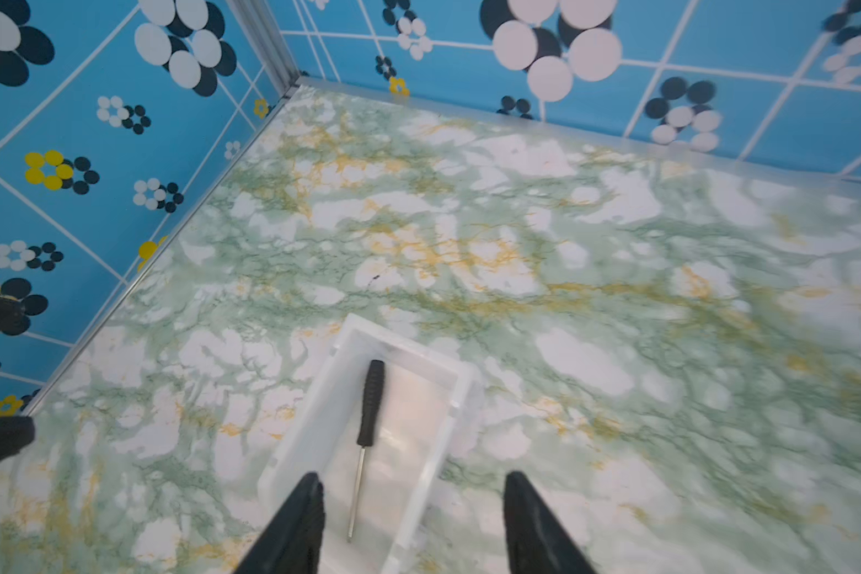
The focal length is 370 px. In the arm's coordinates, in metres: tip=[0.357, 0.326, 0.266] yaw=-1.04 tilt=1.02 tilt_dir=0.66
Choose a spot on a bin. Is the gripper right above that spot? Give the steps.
Bin: at (443, 446)
Where the gripper would land: (462, 507)
Offset right in the image ~ -0.004 m
Offset up in the image ~ 0.034 m
Image right, in the arm's axes = (cos(yaw), sin(yaw)) = (cos(-1.04), sin(-1.04)) = (0.506, -0.862)
Image up, in the arm's axes = (-sin(yaw), cos(yaw)) = (0.862, 0.506)
Move = offset right * image right + offset up * image up = -0.004 * (0.506, -0.862) + 0.034 * (0.862, 0.506) = (0.027, 0.021) m
Goal = tip + move = (0.357, 0.326) + (0.027, 0.021) = (0.384, 0.347) m
Distance to move = sqrt(0.027**2 + 0.021**2) = 0.034 m
Lined up (within 0.02 m)? 0.034 >= 0.02, so no
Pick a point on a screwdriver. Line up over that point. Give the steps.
Screwdriver: at (372, 395)
Where the gripper would land: (462, 507)
Offset right in the image ~ -0.075 m
Offset up in the image ~ 0.087 m
Image right, in the arm's axes = (cos(yaw), sin(yaw)) = (cos(-1.04), sin(-1.04)) = (0.506, -0.862)
Image up, in the arm's axes = (-sin(yaw), cos(yaw)) = (0.862, 0.506)
Move = offset right * image right + offset up * image up = -0.075 * (0.506, -0.862) + 0.087 * (0.862, 0.506) = (0.037, 0.109) m
Goal = tip + move = (0.357, 0.326) + (0.037, 0.109) = (0.394, 0.435) m
Distance to move = sqrt(0.037**2 + 0.109**2) = 0.115 m
Lined up before moving (within 0.02 m)? 0.115 >= 0.02, so no
